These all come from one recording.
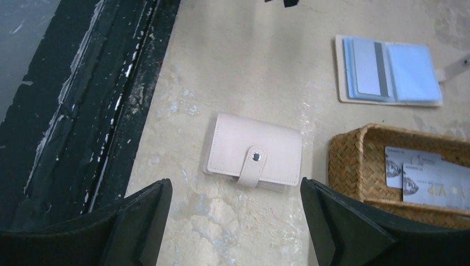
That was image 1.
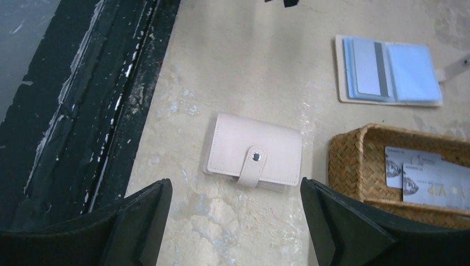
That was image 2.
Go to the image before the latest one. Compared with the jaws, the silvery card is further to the right in the image.
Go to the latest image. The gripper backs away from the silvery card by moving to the left.
